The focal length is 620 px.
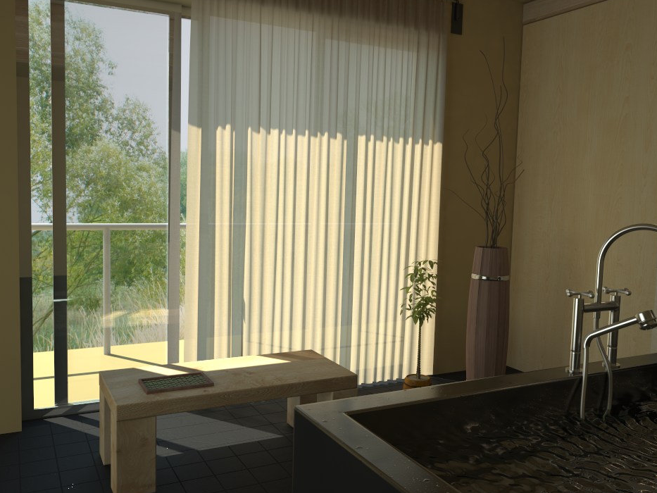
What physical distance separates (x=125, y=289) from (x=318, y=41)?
6.06ft

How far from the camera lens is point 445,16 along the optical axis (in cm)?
415

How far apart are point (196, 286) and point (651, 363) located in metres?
2.35

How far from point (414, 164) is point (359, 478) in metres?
3.08

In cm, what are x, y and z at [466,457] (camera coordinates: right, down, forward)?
(34, 52, 153)

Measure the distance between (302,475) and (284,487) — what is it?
4.25 feet

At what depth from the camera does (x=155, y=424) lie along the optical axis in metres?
2.58

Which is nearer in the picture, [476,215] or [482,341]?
[482,341]

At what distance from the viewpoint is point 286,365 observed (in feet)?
10.3

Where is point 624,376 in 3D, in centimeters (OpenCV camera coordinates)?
(93, 41, 196)

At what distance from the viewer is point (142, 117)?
352 cm

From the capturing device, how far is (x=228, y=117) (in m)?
3.55

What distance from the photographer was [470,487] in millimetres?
1379

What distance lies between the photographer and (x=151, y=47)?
3.51 m

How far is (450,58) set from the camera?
424 cm

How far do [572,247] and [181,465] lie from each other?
2.81 meters

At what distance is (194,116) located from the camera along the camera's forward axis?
11.3ft

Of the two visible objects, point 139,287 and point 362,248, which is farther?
point 362,248

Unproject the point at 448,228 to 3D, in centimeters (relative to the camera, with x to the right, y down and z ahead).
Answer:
(84, -13, 437)

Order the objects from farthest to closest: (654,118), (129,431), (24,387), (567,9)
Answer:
(567,9) → (654,118) → (24,387) → (129,431)

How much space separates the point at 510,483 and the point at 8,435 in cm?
272

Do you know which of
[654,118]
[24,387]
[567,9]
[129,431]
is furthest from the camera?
[567,9]

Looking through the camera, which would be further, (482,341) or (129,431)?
(482,341)
